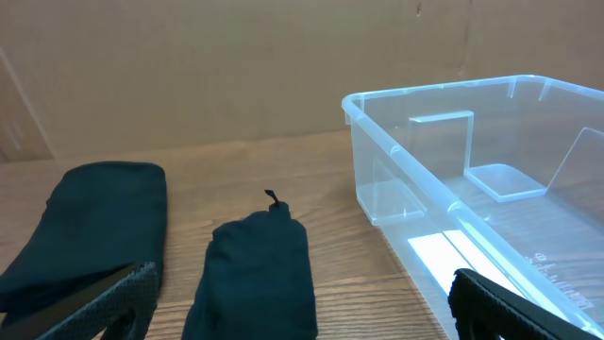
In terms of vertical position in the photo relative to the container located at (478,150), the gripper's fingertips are further down.
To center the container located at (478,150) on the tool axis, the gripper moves 25.4cm right and 9.6cm down.
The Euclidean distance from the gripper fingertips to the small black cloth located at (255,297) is 17.0cm.
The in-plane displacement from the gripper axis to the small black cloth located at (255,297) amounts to 3.8cm left and 12.7cm down.
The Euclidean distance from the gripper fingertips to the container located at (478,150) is 43.5cm.
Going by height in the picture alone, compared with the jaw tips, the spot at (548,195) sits higher.
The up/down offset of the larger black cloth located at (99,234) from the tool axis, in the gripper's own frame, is 12.3cm down.
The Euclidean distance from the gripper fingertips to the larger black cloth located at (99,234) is 30.1cm.
